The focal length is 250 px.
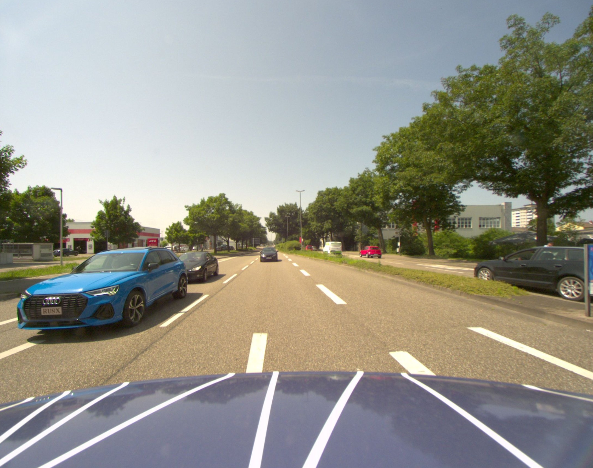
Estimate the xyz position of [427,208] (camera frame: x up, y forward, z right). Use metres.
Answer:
(2.53, 27.01, 13.25)

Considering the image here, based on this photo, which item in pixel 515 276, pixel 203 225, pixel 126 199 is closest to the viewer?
pixel 515 276

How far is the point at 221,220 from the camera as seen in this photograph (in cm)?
4354

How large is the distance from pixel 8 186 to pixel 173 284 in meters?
11.2

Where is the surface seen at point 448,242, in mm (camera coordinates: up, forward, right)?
(-1520, 42057, 24006)

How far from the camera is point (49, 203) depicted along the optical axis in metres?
28.4

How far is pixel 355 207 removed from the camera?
3951 cm

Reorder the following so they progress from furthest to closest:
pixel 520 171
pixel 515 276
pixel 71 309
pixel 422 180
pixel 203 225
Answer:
1. pixel 203 225
2. pixel 422 180
3. pixel 520 171
4. pixel 515 276
5. pixel 71 309

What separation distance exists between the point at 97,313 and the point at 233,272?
467 inches

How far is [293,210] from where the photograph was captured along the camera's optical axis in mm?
75712

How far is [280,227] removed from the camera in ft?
248

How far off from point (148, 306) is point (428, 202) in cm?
2946

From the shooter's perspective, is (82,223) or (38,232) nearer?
(38,232)

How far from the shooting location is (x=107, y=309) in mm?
4034

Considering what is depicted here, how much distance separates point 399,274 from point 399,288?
155 centimetres

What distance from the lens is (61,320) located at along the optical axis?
3706mm

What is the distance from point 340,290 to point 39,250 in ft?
95.8

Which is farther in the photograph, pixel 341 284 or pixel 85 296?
pixel 341 284

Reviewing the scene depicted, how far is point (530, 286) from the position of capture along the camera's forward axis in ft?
25.9

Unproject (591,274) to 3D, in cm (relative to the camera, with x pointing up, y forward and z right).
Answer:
(-71, 469, 500)

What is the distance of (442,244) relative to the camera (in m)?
43.4

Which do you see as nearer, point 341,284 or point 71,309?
point 71,309

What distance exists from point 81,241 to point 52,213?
3484 cm
